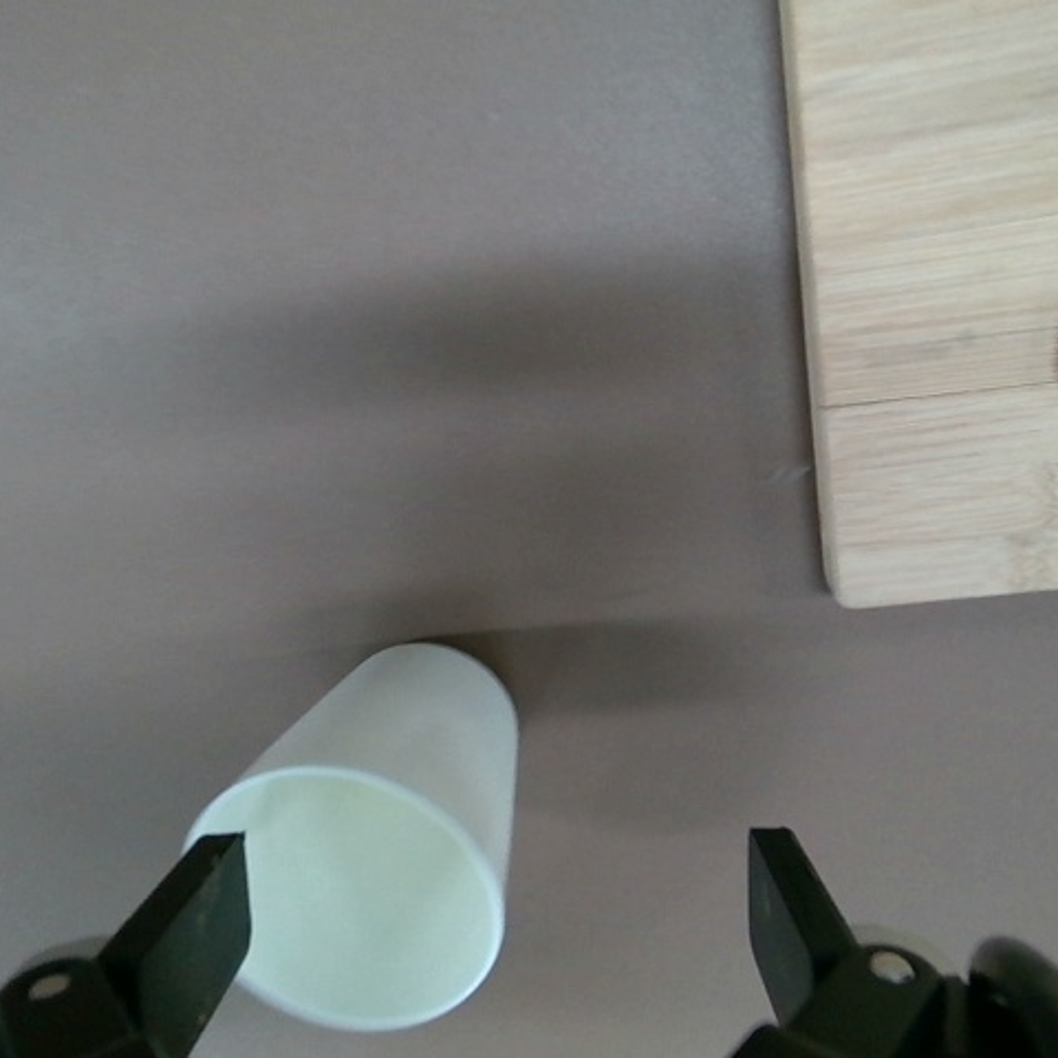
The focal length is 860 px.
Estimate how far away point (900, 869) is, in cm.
26.8
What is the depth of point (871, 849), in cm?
26.7
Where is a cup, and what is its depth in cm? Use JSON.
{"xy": [375, 814], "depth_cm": 25.4}
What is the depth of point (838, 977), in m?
0.103
